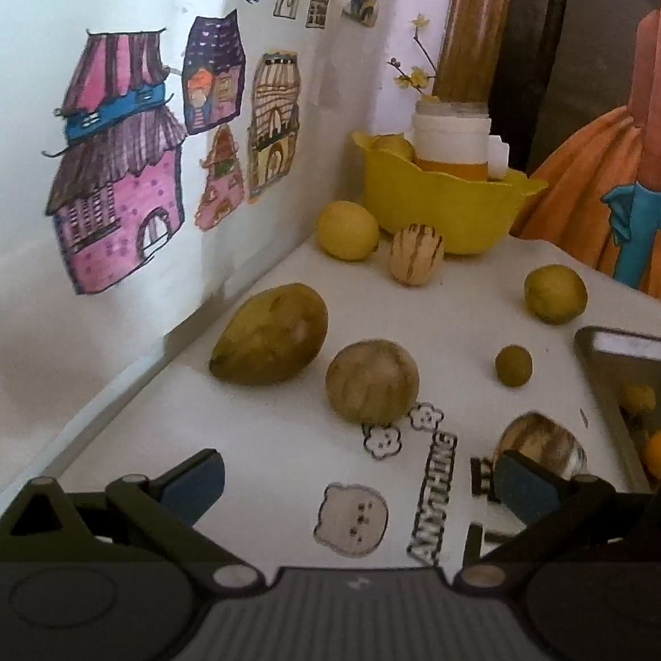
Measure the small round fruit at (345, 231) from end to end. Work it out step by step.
Real size: about 5.8 cm
Edge pixels: (317, 231), (379, 231)
Size in the image = 379 - 317 = 62 px
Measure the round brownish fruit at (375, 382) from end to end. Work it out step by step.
Real size: about 5.1 cm
Edge pixels: (325, 382), (419, 382)
Size in the image = 419 - 325 = 94 px
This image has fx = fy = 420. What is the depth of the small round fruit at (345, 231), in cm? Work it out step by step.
Depth = focal length * real size / size in the image = 420 * 5.8 / 62 = 39.3 cm
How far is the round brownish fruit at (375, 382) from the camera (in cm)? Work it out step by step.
Depth = focal length * real size / size in the image = 420 * 5.1 / 94 = 22.8 cm
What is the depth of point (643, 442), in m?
0.255
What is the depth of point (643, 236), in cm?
67.3
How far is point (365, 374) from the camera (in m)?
0.220
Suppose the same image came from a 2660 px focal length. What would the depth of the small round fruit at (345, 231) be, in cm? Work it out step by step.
Depth = focal length * real size / size in the image = 2660 * 5.8 / 62 = 248.8 cm
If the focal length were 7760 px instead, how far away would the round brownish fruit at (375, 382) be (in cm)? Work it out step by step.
Depth = focal length * real size / size in the image = 7760 * 5.1 / 94 = 421.0 cm
